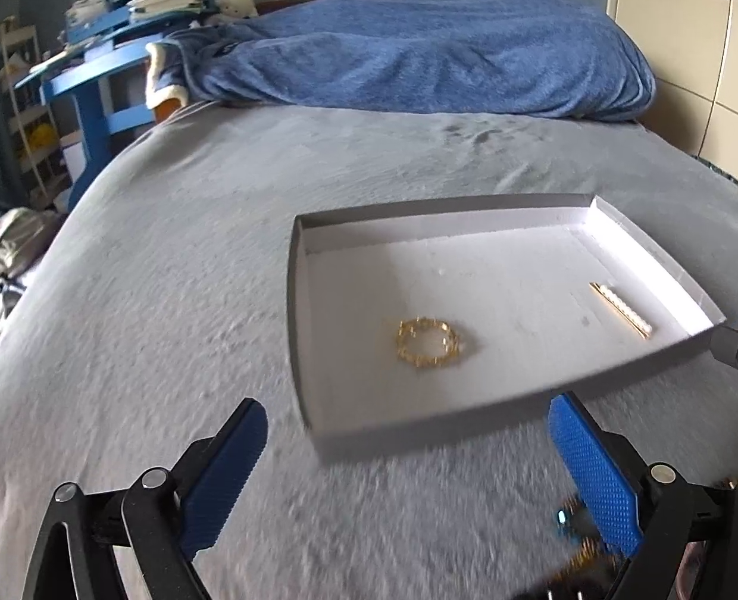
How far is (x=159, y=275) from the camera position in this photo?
0.285 metres

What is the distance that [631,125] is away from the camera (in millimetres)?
759

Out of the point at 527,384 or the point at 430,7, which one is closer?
the point at 527,384

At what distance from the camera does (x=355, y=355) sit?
0.716ft

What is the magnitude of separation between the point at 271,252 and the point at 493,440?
23.0 centimetres

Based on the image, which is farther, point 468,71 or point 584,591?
point 468,71

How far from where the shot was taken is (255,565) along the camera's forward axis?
127 mm

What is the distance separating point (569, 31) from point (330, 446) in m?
1.104

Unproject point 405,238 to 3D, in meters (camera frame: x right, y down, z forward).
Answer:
(0.030, -0.051, 0.306)

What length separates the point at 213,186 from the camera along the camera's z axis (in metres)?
0.424

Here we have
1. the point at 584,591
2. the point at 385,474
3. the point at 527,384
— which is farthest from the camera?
the point at 527,384

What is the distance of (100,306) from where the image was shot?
0.252 meters

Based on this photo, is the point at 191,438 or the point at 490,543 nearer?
the point at 490,543

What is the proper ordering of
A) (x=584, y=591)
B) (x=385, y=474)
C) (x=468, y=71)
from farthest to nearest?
(x=468, y=71) > (x=385, y=474) > (x=584, y=591)

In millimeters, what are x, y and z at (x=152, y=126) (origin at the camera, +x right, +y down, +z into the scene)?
(-1025, -788, 1346)

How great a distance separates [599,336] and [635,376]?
0.161 feet

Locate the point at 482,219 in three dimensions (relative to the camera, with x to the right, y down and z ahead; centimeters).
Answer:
(9.9, -7.1, 30.6)

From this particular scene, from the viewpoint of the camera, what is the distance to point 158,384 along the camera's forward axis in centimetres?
20.2

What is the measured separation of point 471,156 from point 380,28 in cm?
67.8

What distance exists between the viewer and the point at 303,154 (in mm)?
491

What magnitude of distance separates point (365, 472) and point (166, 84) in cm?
92.7

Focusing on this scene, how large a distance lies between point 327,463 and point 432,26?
1.072 metres

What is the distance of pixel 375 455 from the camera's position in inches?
6.60
